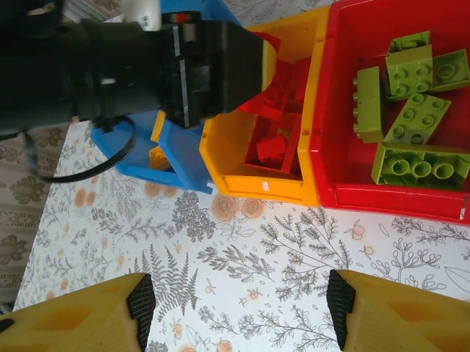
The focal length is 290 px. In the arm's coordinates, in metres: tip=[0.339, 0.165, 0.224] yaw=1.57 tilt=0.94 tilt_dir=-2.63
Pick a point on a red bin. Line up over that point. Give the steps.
Red bin: pixel (396, 202)
Going straight down, the gripper lands at: (366, 278)
Error right in the picture ≈ 0.039 m
Error up in the picture ≈ 0.056 m
Picture right, in the arm's axes = (cos(yaw), sin(yaw)) = (cos(1.57), sin(1.57)) = (0.001, 1.000)
Picture up, in the arm's axes = (-sin(yaw), cos(yaw)) = (-1.000, 0.001)
Move = error right × picture right + error up × picture up = 0.039 × (0.001, 1.000) + 0.056 × (-1.000, 0.001) = (-0.056, 0.039) m
Target = tip + move = (0.339, 0.165) + (-0.056, 0.039) = (0.283, 0.204) m
Length of the move = √((-0.056)² + 0.039²) = 0.068 m
Lined up before moving (within 0.02 m)? 0.068 ≥ 0.02, so no
